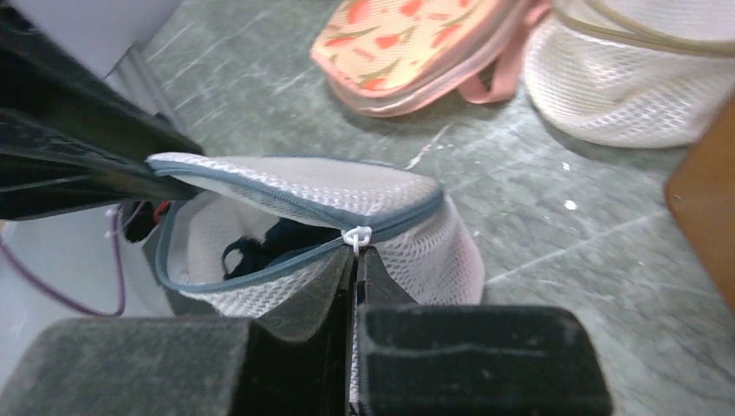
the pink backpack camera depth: 33.8 cm.
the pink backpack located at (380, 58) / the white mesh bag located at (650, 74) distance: 20.4 cm.
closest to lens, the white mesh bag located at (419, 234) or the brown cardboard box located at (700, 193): The white mesh bag.
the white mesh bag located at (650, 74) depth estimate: 21.7 cm.
